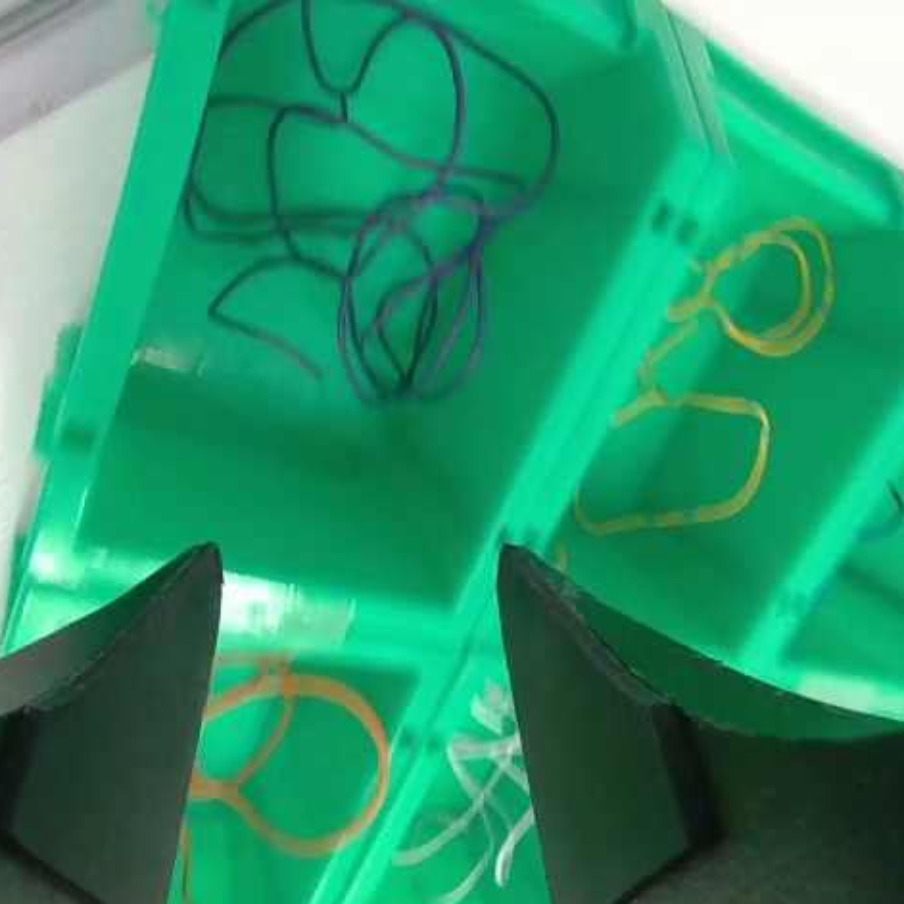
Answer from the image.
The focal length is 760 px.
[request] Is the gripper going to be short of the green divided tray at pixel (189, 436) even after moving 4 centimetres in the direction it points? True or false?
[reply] True
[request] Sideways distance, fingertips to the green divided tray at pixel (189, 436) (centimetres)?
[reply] left 5.4
